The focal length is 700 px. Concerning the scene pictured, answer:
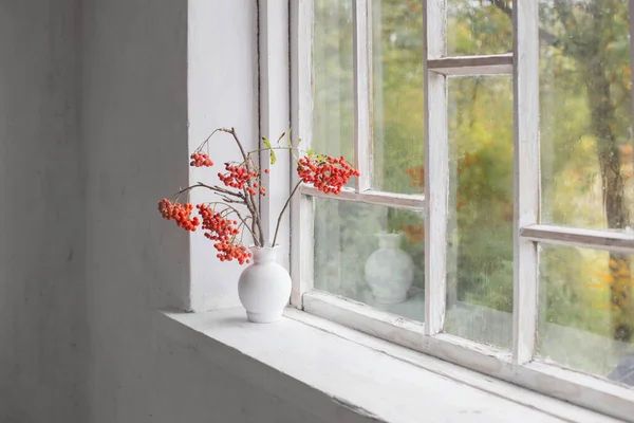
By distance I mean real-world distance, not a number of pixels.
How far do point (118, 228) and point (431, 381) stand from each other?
1.12m

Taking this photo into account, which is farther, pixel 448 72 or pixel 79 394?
pixel 79 394

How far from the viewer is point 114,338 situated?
199 centimetres

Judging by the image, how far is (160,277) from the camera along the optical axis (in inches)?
68.1

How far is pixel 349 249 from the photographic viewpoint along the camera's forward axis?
1497mm

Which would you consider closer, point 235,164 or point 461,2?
point 461,2

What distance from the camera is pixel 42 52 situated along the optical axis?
82.5 inches

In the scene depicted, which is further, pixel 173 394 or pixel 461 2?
pixel 173 394

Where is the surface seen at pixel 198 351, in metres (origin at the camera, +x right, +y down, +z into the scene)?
(-0.26, 0.30, 1.49)

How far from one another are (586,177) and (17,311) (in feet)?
5.69

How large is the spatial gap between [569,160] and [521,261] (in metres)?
0.17

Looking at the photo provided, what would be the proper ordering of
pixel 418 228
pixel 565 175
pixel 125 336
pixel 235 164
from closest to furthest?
pixel 565 175, pixel 418 228, pixel 235 164, pixel 125 336

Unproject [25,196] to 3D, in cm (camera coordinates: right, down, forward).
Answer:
(-88, -5, 210)

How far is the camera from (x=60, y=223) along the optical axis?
84.6 inches

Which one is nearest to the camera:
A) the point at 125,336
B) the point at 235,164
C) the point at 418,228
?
the point at 418,228

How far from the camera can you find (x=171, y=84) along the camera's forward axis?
5.38ft

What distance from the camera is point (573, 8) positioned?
1014 millimetres

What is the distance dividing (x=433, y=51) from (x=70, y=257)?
4.63ft

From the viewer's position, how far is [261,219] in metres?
1.66

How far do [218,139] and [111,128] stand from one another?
496mm

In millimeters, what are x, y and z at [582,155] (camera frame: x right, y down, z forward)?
(390, -81, 1021)

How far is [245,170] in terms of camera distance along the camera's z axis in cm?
147

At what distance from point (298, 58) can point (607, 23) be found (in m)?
0.79
